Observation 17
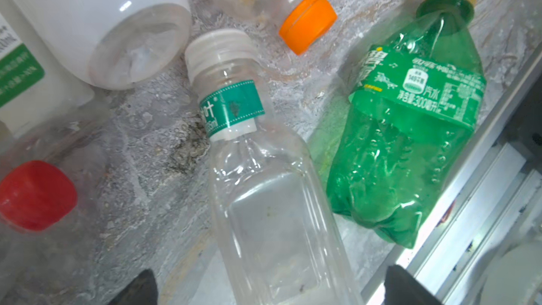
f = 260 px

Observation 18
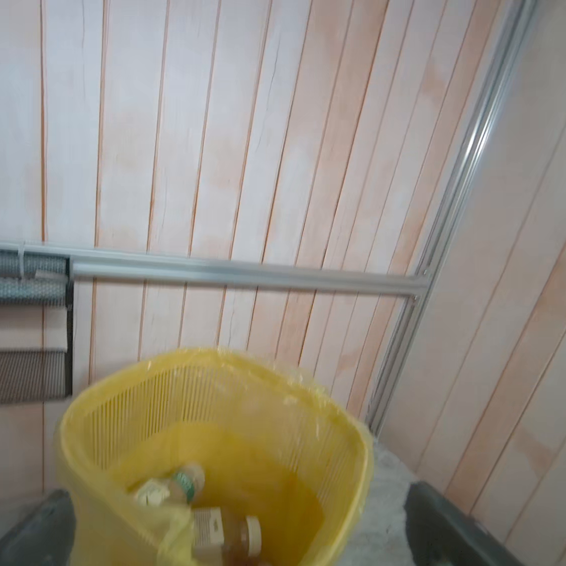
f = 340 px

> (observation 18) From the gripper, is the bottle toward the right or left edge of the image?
left
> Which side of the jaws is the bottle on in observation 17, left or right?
right
